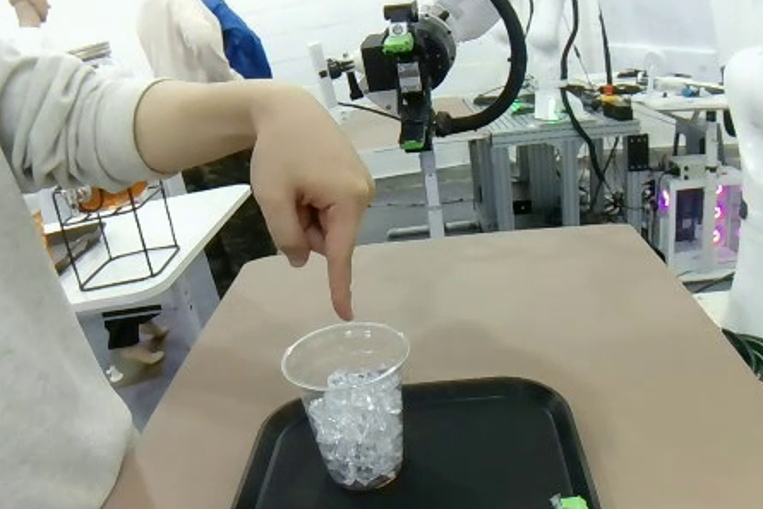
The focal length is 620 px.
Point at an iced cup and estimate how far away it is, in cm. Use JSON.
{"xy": [345, 400], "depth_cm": 42.5}
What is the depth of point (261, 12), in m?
3.40
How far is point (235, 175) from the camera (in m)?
2.16
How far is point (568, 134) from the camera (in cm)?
207.8
